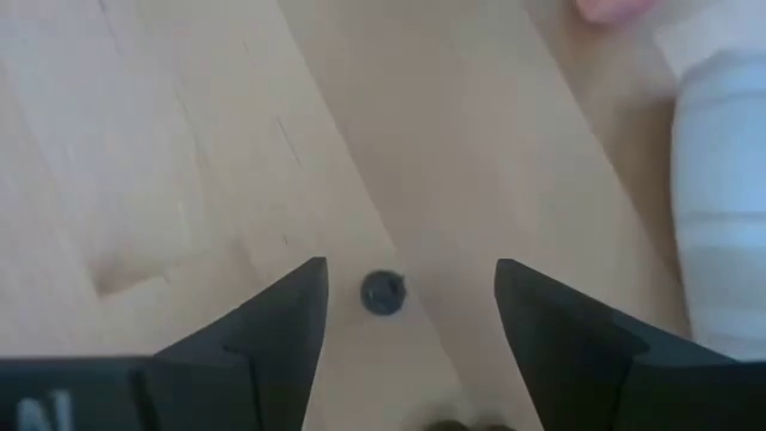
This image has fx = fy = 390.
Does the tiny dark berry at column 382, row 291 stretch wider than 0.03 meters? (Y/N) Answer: N.
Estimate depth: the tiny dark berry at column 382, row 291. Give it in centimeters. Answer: 13.8 centimeters.
